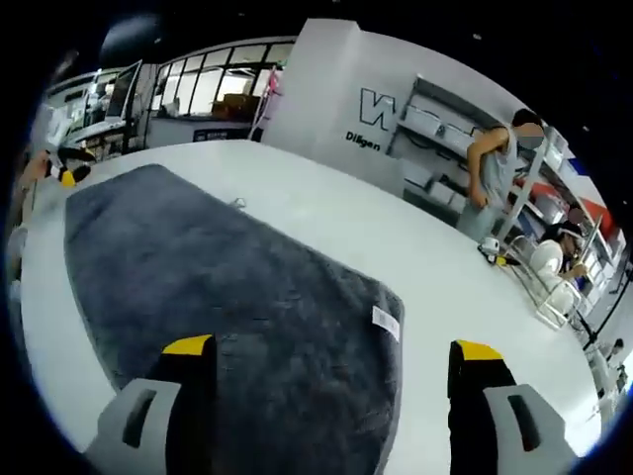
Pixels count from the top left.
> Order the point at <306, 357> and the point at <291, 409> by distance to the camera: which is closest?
the point at <291, 409>
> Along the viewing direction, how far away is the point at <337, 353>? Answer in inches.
7.6 inches
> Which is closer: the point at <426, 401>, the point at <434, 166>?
the point at <426, 401>
